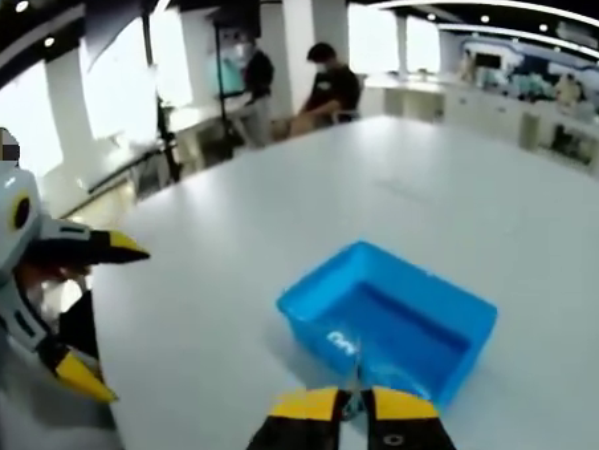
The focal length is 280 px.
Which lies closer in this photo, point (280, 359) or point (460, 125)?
point (280, 359)

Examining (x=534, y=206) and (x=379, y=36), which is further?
(x=379, y=36)

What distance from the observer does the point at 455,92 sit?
205.2 centimetres

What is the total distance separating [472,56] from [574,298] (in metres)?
5.049

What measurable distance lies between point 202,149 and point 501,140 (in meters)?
2.750

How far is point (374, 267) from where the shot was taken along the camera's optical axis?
304mm

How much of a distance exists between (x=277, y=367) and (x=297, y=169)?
50.1cm

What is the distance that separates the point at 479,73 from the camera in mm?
3543

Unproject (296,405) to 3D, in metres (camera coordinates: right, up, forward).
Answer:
(-0.003, -0.059, 0.080)

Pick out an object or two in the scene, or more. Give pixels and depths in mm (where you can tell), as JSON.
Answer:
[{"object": "container", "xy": [387, 324], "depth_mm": 263}, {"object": "tweezers", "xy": [355, 376]}]

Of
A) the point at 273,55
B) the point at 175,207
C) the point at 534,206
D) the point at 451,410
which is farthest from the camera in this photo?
the point at 273,55

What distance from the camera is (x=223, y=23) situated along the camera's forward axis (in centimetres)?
136.2

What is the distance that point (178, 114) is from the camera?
107.63 inches

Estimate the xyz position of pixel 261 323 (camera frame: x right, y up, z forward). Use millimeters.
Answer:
(-44, -107, 297)

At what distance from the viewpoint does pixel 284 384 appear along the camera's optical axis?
22.9 centimetres

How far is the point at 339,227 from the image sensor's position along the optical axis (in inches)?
16.95

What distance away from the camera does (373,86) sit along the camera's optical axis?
107.90 inches

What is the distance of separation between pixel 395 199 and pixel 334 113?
1632 mm
